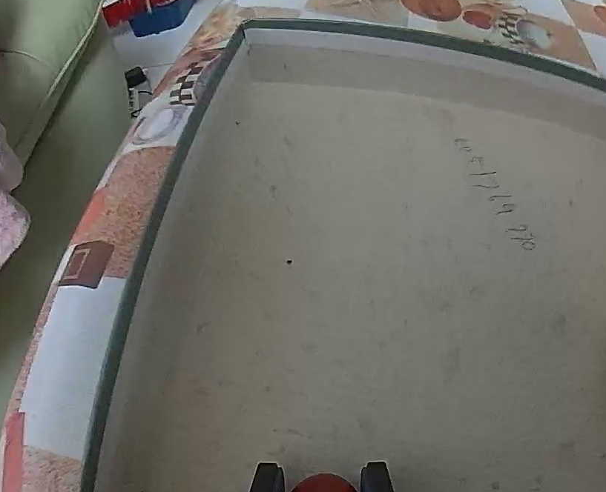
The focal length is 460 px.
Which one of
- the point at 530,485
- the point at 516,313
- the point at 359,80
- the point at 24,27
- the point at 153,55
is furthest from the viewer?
the point at 153,55

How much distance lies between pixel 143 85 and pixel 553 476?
132.1cm

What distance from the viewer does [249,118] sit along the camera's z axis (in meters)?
0.200

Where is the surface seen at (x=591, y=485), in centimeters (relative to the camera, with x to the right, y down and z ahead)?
(9.5, 7.2, 11.1)

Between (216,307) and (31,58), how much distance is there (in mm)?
571

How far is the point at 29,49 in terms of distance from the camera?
0.508 meters

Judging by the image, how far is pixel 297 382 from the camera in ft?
0.448

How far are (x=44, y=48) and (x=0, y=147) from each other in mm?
240

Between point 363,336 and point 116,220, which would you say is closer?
point 363,336

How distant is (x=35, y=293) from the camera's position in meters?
0.537

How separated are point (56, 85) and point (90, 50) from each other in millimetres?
115

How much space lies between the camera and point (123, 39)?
1.379 meters

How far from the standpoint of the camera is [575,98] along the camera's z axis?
0.607ft

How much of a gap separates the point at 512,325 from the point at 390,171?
7.7 cm

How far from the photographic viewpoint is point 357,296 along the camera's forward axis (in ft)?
0.496

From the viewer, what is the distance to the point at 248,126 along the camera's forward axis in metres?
0.197

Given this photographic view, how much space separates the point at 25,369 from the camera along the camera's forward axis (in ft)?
0.484

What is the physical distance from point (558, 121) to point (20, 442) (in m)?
0.271

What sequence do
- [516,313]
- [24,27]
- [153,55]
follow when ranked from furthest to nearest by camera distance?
1. [153,55]
2. [24,27]
3. [516,313]

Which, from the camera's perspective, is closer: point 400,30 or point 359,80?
point 400,30

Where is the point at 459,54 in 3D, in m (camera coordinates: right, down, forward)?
(0.067, -0.089, 0.185)

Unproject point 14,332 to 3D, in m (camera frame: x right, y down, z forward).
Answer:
(-0.366, 0.087, 0.490)

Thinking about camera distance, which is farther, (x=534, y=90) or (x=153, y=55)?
(x=153, y=55)
